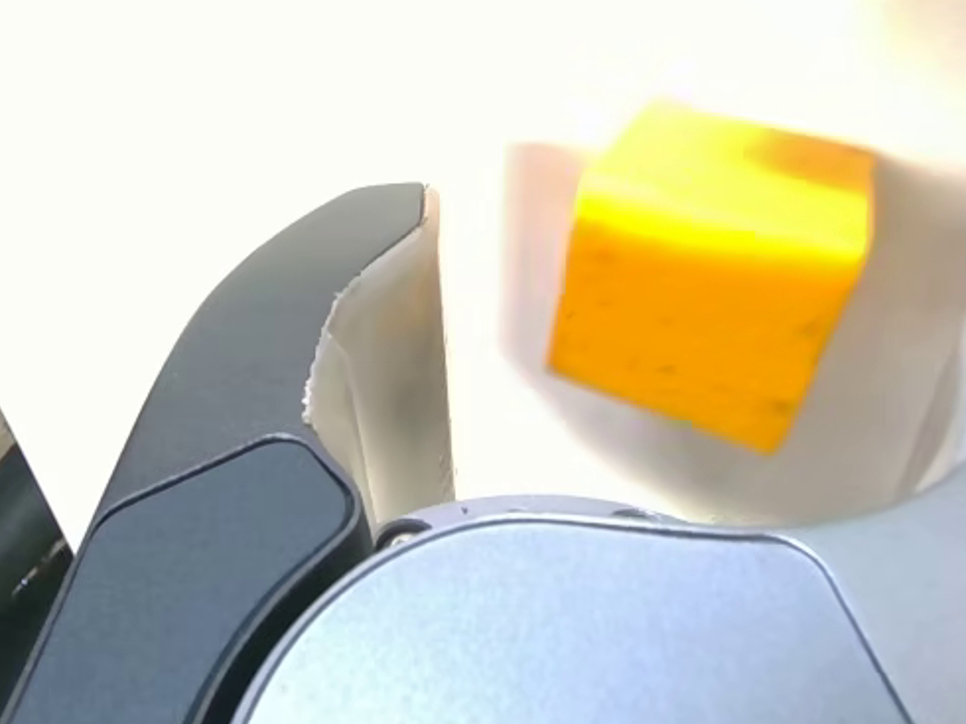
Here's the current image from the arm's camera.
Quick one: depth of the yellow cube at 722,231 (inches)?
4.0 inches
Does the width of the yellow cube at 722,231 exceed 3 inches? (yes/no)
no
